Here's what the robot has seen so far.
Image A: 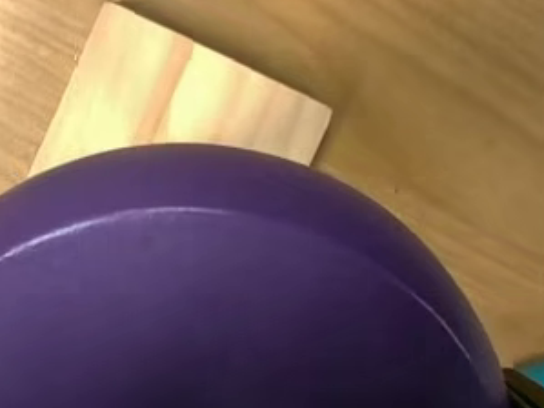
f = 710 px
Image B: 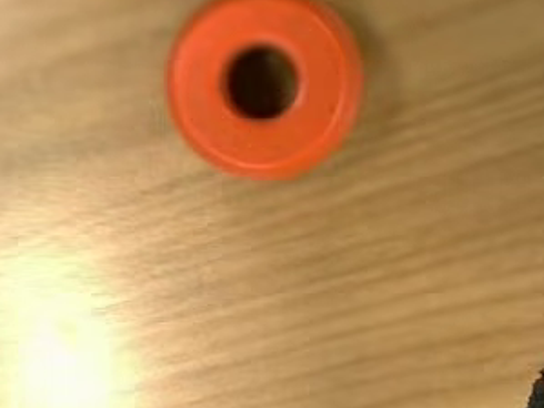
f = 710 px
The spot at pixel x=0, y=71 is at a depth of 17.4 cm.
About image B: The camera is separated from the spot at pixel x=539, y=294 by 17.6 cm.
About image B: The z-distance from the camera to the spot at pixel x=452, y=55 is 16.7 cm.
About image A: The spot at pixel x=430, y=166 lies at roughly 27.0 cm from the camera.
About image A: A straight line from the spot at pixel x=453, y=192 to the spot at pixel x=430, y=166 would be 1.4 cm long.
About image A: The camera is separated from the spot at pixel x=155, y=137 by 23.1 cm.
